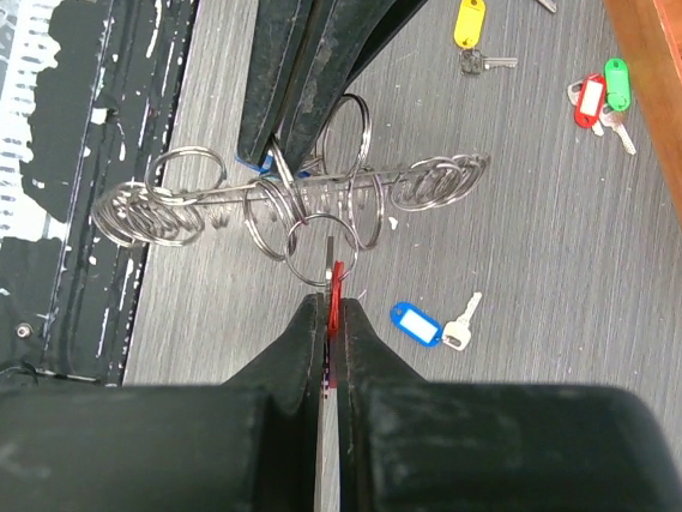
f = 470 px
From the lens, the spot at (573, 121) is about 42.0 centimetres away.
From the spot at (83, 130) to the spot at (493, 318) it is 37.1 centimetres.
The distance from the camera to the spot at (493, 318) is 40.9 centimetres.
